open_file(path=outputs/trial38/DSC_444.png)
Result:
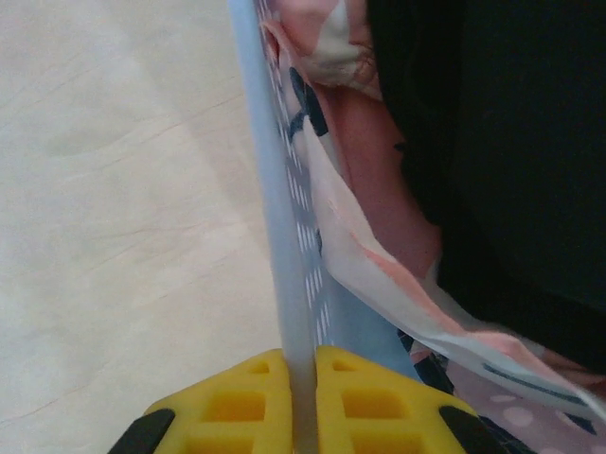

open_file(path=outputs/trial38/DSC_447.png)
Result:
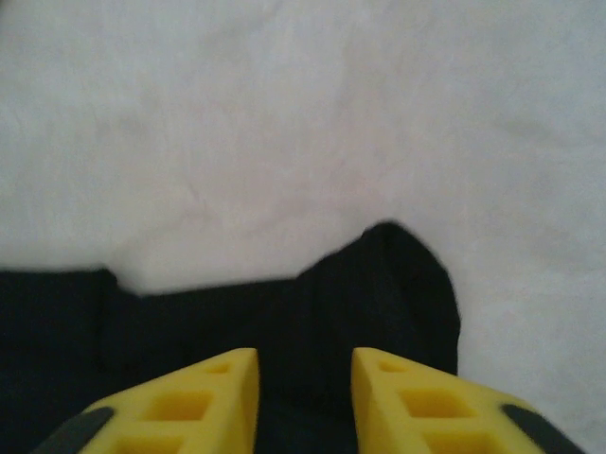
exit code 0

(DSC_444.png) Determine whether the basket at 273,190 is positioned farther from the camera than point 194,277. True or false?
False.
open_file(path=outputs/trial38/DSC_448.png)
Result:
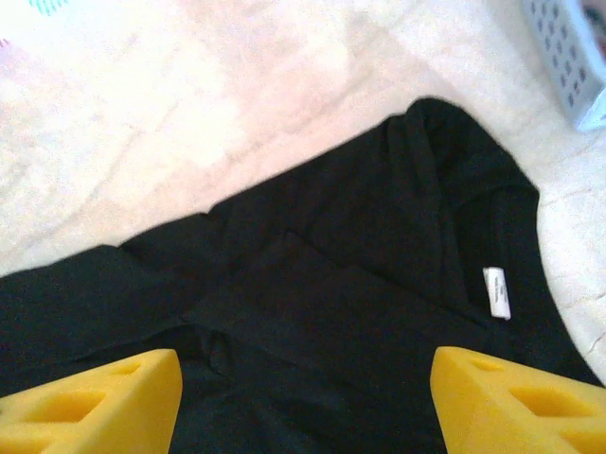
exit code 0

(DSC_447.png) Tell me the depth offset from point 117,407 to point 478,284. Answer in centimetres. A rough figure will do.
13 cm, approximately.
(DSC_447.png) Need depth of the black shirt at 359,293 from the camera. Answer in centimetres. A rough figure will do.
About 19 cm from the camera.
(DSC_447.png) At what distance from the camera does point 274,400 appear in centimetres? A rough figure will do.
The camera is 18 cm from point 274,400.
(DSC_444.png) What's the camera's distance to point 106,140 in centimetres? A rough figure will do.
That's 18 cm.
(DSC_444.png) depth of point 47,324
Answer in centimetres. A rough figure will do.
About 18 cm.
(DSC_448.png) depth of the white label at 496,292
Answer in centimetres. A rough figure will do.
The depth is 24 cm.
